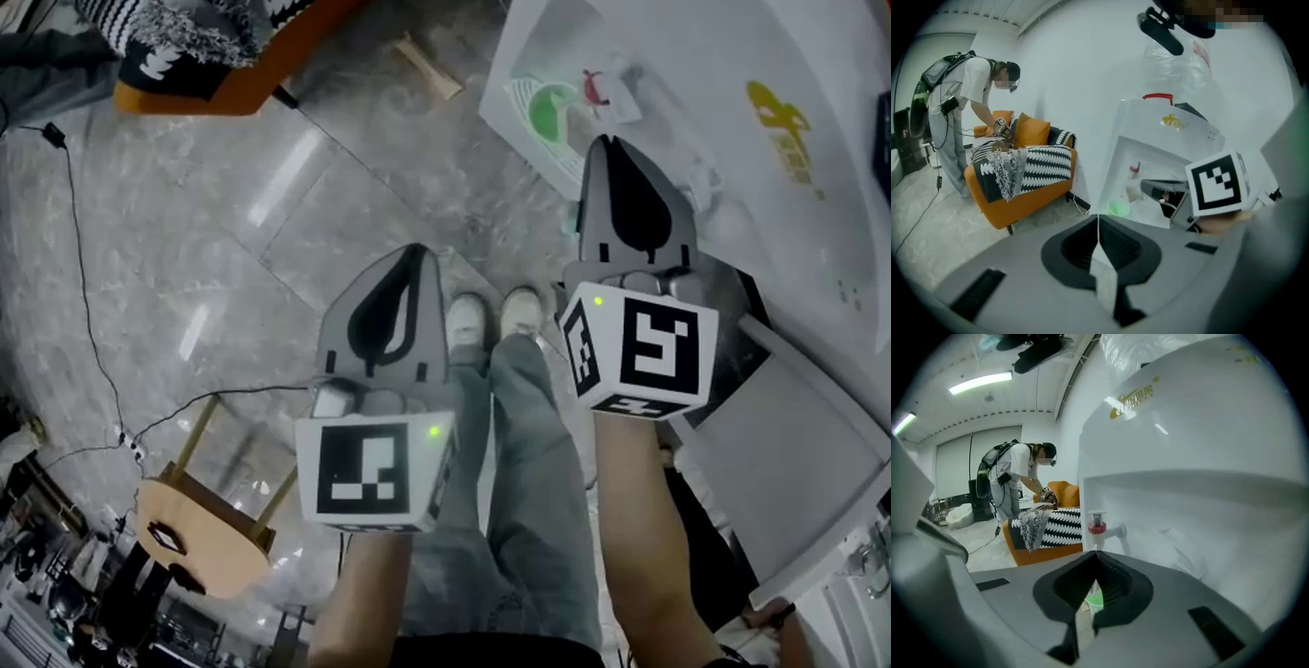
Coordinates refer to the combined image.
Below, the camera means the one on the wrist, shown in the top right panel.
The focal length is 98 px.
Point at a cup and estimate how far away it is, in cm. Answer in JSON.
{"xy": [1118, 207], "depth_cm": 32.0}
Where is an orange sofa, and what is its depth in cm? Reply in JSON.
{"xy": [1021, 197], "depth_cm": 43.7}
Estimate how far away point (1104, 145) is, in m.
0.639
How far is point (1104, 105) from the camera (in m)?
0.565
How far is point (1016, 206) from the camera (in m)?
0.420
